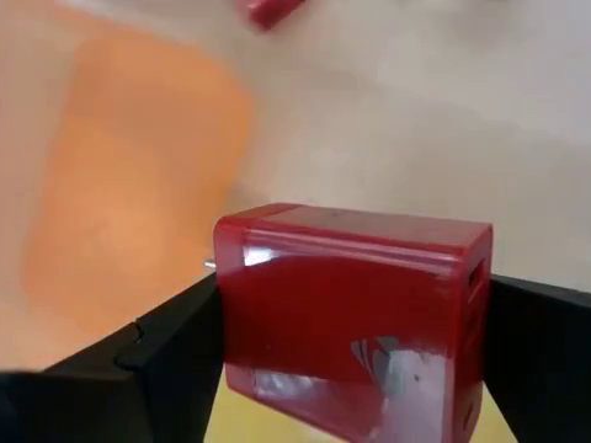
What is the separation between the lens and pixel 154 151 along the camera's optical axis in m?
0.306

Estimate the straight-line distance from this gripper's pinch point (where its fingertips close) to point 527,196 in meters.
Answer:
0.167

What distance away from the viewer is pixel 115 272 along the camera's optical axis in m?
0.329

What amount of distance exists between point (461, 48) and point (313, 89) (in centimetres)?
9.2

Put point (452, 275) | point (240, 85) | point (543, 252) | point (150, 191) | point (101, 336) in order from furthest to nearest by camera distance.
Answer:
1. point (101, 336)
2. point (150, 191)
3. point (240, 85)
4. point (543, 252)
5. point (452, 275)

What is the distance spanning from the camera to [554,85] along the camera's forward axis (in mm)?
213

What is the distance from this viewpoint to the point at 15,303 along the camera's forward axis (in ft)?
1.220

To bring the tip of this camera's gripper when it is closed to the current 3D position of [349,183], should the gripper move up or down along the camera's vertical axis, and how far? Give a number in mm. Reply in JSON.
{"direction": "up", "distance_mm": 42}

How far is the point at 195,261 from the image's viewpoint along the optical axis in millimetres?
301

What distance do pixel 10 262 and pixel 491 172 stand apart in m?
0.405

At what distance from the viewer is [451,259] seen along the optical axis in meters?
0.068

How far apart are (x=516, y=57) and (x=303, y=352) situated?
0.711ft

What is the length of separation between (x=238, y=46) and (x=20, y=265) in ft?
0.912

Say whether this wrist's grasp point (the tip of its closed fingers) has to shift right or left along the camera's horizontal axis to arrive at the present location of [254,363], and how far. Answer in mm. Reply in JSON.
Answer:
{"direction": "left", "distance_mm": 23}

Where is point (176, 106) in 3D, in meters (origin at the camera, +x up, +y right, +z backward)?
(0.085, -0.087, -0.297)

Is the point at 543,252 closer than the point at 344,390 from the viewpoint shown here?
No

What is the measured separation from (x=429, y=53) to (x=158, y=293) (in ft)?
0.840

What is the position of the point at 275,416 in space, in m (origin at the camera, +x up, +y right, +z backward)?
(-0.139, -0.014, -0.286)

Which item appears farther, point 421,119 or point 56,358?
point 56,358

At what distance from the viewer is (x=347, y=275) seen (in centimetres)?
7.7

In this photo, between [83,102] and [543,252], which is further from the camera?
[83,102]

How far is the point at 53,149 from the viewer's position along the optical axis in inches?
13.45

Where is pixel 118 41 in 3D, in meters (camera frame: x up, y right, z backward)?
(0.139, -0.136, -0.311)

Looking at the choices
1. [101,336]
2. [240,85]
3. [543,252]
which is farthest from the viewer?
[101,336]

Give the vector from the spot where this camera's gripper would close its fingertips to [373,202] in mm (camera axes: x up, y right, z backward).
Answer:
(30, 36, -143)

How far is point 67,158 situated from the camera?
0.337 meters

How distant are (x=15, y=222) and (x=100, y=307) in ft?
0.383
